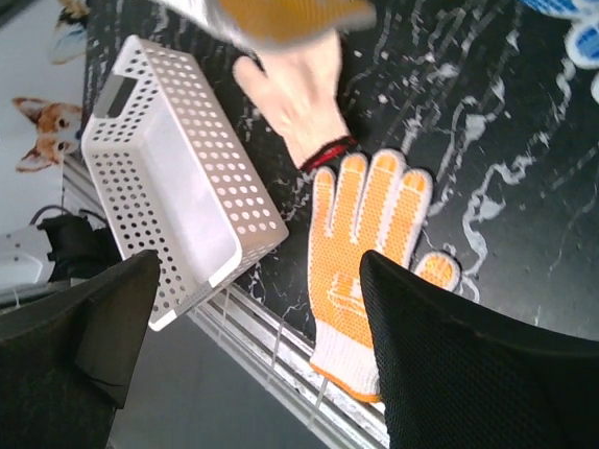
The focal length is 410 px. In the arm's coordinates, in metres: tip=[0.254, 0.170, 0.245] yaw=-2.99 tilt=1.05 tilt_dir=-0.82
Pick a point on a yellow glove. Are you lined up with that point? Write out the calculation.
Yellow glove: at (245, 7)
Spot straight below the gripper: (468, 215)
Error right in the picture ≈ -0.023 m
Error up in the picture ≈ 0.099 m
Picture right, in the arm's axes = (cos(yaw), sin(yaw)) = (cos(-2.99), sin(-2.99)) = (-0.989, -0.151)
Picture up, in the arm's axes = (-sin(yaw), cos(yaw)) = (0.151, -0.989)
Move = error right · picture right + error up · picture up = -0.023 · (-0.989, -0.151) + 0.099 · (0.151, -0.989) = (0.038, -0.094) m
New position = tip + move = (0.254, 0.170) + (0.038, -0.094) = (0.292, 0.076) m
Length of the move = √(0.038² + (-0.094)²) = 0.101 m
Lined up (within 0.02 m)? 0.101 ≥ 0.02, so no
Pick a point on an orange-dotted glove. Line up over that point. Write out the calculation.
Orange-dotted glove: at (375, 209)
Spot straight below the gripper: (468, 215)
Error right in the picture ≈ -0.077 m
Error up in the picture ≈ 0.001 m
Picture right, in the arm's axes = (cos(yaw), sin(yaw)) = (cos(-2.99), sin(-2.99)) = (-0.989, -0.151)
Picture up, in the arm's axes = (-sin(yaw), cos(yaw)) = (0.151, -0.989)
Move = error right · picture right + error up · picture up = -0.077 · (-0.989, -0.151) + 0.001 · (0.151, -0.989) = (0.076, 0.011) m
New position = tip + move = (0.254, 0.170) + (0.076, 0.011) = (0.330, 0.181) m
Length of the move = √(0.076² + 0.011²) = 0.077 m
Lined up before the move (within 0.02 m)? 0.077 ≥ 0.02, so no
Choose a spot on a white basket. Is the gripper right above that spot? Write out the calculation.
White basket: at (183, 193)
Spot straight below the gripper: (468, 215)
Error right in the picture ≈ -0.369 m
Error up in the picture ≈ 0.004 m
Picture right, in the arm's axes = (cos(yaw), sin(yaw)) = (cos(-2.99), sin(-2.99)) = (-0.989, -0.151)
Picture up, in the arm's axes = (-sin(yaw), cos(yaw)) = (0.151, -0.989)
Move = error right · picture right + error up · picture up = -0.369 · (-0.989, -0.151) + 0.004 · (0.151, -0.989) = (0.366, 0.052) m
New position = tip + move = (0.254, 0.170) + (0.366, 0.052) = (0.620, 0.222) m
Length of the move = √(0.366² + 0.052²) = 0.370 m
Lined up (within 0.02 m)? 0.370 ≥ 0.02, so no
